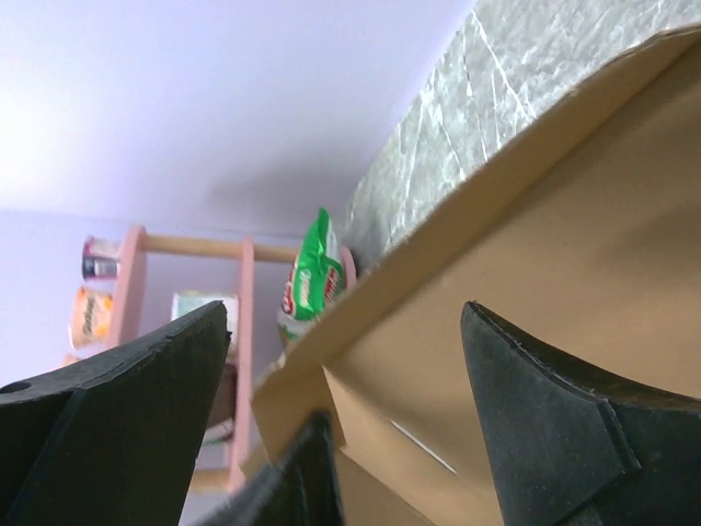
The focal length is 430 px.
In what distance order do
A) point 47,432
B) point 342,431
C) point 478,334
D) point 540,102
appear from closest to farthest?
1. point 47,432
2. point 478,334
3. point 342,431
4. point 540,102

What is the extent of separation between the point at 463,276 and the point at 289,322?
456 mm

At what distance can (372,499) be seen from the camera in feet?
0.93

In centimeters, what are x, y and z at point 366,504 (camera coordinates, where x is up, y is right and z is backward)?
(-16.0, 0.5, -28.0)

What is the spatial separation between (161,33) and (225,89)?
103 mm

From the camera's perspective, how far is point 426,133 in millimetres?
552

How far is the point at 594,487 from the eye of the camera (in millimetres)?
67

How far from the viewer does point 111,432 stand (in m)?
0.08

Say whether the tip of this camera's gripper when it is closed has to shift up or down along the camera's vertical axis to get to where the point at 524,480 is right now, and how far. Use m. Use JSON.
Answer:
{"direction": "down", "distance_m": 0.030}

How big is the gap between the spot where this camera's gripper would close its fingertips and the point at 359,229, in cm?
60.8

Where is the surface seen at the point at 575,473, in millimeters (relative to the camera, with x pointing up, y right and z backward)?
(-36, 37, -72)

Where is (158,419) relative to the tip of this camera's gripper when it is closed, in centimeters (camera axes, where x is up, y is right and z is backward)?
(-1.8, -4.1, 5.0)

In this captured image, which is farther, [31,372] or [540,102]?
[31,372]

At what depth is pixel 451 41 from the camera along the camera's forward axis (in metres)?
0.52

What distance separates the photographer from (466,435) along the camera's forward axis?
0.821ft

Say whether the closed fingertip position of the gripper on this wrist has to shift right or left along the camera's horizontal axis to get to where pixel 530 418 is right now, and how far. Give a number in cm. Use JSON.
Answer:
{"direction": "right", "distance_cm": 4.2}

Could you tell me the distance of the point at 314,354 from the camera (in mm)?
259

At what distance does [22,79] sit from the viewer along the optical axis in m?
0.53

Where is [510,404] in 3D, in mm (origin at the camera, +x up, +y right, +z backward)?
(-35, 37, -103)

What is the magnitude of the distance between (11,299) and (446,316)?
783mm

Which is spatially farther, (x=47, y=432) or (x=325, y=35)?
(x=325, y=35)

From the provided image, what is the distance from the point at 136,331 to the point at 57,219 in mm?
290

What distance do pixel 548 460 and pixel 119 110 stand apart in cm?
67.5

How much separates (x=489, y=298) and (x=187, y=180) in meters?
0.66

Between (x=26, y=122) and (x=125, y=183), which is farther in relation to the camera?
(x=125, y=183)

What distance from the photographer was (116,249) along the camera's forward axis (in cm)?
66.9

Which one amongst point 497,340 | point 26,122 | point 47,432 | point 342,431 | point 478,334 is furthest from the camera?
point 26,122
